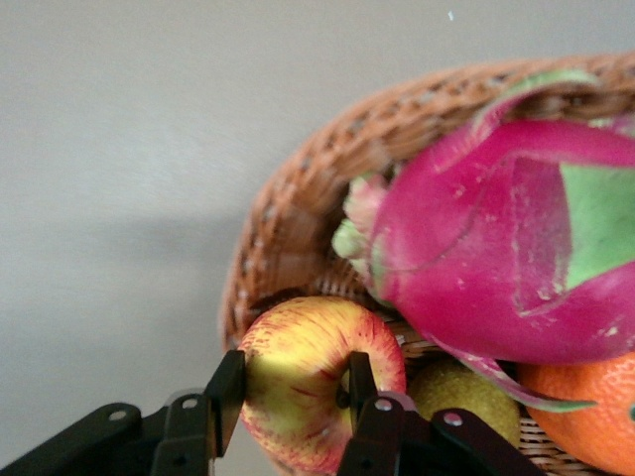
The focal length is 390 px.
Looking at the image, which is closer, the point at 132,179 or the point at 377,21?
the point at 377,21

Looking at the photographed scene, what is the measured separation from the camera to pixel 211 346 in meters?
0.268

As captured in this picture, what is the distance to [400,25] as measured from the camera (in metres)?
0.213

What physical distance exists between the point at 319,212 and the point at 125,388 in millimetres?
218

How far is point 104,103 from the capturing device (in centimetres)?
25.5

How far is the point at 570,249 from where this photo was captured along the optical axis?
0.111 meters

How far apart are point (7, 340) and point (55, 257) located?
3.42 inches

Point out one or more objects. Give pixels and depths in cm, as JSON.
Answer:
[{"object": "basket", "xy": [299, 222], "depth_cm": 18.2}, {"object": "dragon fruit", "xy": [502, 257], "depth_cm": 12.0}, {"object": "apple", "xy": [315, 374], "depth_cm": 14.5}, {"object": "yellowish-green fruit", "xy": [460, 391], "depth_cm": 18.3}, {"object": "tangerine", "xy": [586, 411], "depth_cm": 15.0}]

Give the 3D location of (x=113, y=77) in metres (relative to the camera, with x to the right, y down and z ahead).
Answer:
(-0.137, -0.109, 0.251)

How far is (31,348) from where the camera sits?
0.981ft

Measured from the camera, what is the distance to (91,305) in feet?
0.925

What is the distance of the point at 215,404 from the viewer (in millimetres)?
123

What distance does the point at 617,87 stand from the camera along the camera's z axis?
14.4cm

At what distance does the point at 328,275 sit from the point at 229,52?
0.492 feet

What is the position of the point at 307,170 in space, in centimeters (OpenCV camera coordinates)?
(-0.6, -3.2, 17.0)

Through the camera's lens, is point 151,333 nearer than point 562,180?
No

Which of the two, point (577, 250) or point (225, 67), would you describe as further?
point (225, 67)

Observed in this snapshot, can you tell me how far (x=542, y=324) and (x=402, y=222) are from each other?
5.6cm
